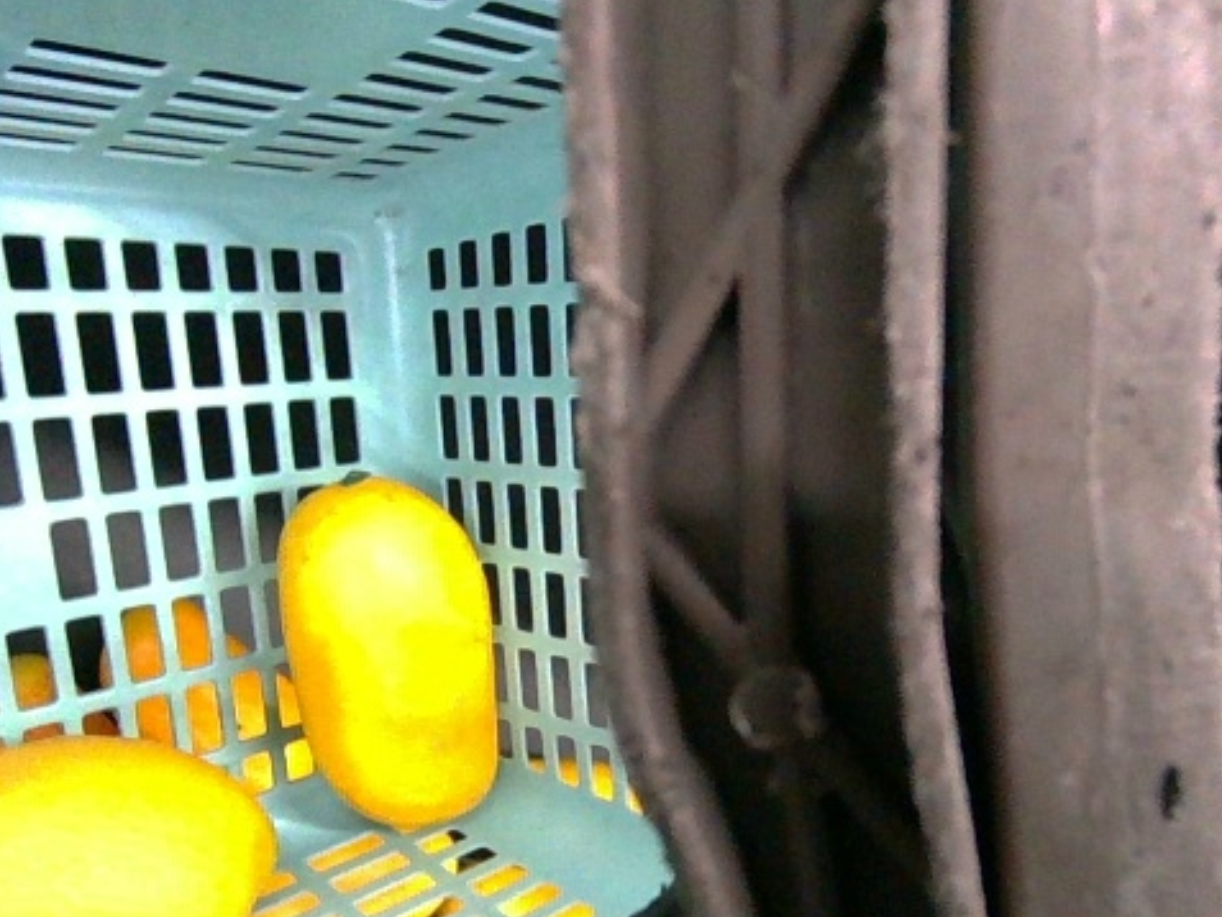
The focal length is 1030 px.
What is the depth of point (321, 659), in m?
0.294
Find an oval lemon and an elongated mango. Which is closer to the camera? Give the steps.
Oval lemon: at (83, 869), depth ~ 23.3 cm
Elongated mango: at (388, 654), depth ~ 29.6 cm
Compare the depths: 23.3 < 29.6
Closer: oval lemon
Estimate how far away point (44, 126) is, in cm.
22.9
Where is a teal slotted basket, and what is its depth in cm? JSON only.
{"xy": [249, 83], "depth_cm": 21.5}
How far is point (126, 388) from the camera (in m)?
0.274
